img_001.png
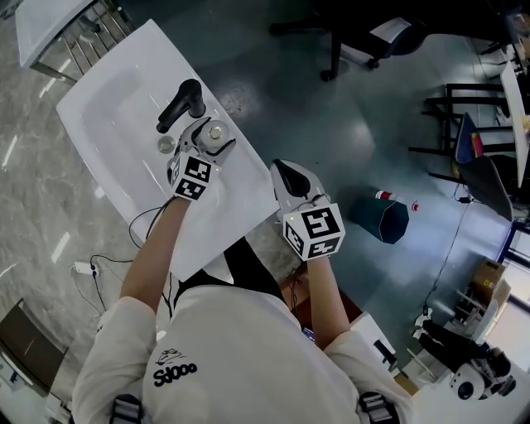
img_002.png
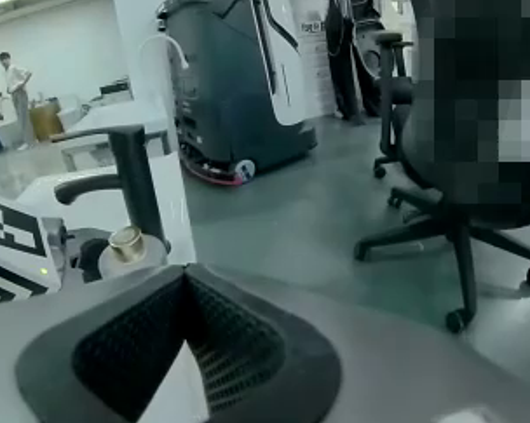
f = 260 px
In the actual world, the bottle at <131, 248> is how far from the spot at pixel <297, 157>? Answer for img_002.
Approximately 156 centimeters
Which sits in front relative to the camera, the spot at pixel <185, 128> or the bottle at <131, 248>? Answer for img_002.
The bottle at <131, 248>
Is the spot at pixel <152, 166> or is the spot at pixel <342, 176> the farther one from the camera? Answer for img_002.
The spot at pixel <342, 176>
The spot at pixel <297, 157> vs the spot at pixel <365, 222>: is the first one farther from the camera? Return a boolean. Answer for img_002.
True
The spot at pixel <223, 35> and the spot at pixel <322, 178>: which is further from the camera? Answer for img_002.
The spot at pixel <322, 178>
